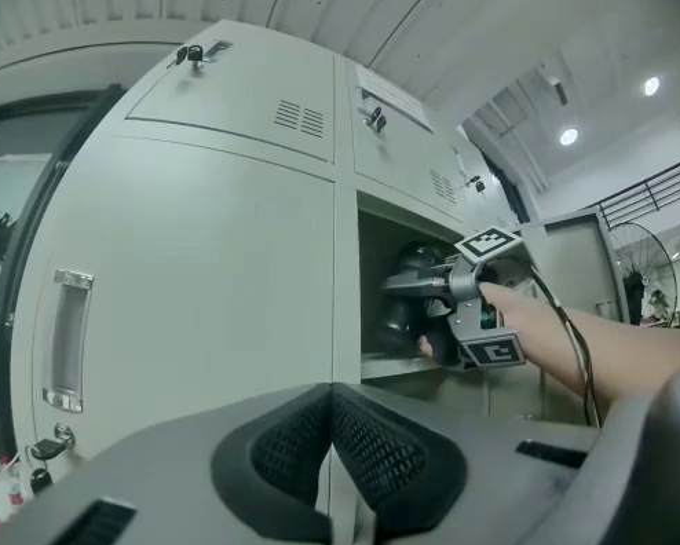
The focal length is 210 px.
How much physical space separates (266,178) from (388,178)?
18.4 centimetres

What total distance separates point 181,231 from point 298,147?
0.167 metres

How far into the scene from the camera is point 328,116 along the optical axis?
28.1cm

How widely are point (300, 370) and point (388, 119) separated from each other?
1.543 ft

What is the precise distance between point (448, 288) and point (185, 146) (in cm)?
32.9

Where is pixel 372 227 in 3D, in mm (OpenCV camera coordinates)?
(56, -78, 355)

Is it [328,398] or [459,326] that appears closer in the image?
[328,398]

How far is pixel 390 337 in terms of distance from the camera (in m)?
0.260

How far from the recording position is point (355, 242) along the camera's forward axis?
0.753 feet

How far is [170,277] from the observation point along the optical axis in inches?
5.28

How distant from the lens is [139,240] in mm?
128

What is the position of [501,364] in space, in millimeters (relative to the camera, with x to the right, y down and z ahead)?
(170, 94, 176)

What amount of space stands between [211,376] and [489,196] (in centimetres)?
75.1

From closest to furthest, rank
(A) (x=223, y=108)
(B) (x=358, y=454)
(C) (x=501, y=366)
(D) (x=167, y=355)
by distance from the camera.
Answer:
(B) (x=358, y=454)
(D) (x=167, y=355)
(C) (x=501, y=366)
(A) (x=223, y=108)

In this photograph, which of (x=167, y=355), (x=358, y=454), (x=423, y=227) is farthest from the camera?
(x=423, y=227)

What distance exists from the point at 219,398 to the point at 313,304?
0.361 ft

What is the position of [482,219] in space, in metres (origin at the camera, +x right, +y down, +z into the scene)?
(0.343, -0.131, 0.444)

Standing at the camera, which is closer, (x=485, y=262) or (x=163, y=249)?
(x=163, y=249)

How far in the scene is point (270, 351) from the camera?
15.7 cm

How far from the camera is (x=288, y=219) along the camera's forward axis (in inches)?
7.79

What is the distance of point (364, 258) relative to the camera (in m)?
0.364

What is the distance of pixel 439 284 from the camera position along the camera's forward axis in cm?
23.6

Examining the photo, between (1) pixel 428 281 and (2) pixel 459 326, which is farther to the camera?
(1) pixel 428 281
